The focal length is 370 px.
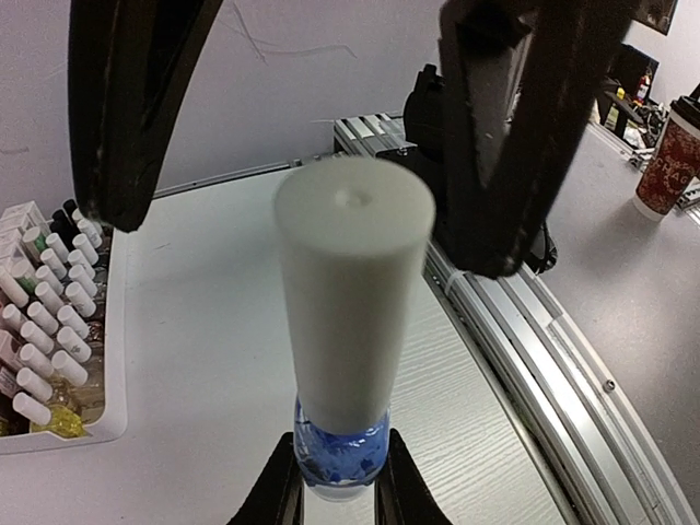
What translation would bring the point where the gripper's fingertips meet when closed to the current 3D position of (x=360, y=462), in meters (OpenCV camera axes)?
(0.004, -0.014, -0.030)

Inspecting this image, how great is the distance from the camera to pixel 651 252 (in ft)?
1.257

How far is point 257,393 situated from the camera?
0.276m

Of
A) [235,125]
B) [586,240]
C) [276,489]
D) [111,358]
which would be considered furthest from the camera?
[235,125]

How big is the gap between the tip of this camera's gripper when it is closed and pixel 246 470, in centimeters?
18.6

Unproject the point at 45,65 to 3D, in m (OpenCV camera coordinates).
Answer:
(-0.337, -0.218, 0.294)

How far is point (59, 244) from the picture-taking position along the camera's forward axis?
0.967 ft

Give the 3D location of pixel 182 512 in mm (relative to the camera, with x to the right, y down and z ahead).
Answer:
(-113, 183, 207)

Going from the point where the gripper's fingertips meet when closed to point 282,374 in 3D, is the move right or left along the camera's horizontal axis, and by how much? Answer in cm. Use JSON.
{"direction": "left", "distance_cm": 4.6}

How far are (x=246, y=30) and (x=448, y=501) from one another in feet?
1.661

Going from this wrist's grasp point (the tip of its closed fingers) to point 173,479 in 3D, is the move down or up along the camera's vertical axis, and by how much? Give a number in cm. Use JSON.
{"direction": "down", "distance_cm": 11.2}

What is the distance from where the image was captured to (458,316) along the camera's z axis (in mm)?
332

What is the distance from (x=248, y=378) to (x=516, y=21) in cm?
28.9

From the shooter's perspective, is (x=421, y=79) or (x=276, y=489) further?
(x=421, y=79)

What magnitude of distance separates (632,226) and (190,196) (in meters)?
0.606

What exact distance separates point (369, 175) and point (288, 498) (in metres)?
0.062

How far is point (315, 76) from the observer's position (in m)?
0.452

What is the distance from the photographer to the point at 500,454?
24.2 centimetres

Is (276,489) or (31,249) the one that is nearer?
(276,489)

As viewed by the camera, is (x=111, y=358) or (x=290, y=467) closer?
(x=290, y=467)

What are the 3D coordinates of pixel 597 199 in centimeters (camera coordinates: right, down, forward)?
(38.0, -8.3, 45.4)

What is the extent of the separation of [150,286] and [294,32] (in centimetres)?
33.9

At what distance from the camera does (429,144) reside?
334 mm

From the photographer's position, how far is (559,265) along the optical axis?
365mm

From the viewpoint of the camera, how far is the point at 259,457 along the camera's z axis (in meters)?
0.241

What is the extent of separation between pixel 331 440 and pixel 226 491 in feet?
0.737

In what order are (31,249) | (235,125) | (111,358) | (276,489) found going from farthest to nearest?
(235,125), (31,249), (111,358), (276,489)
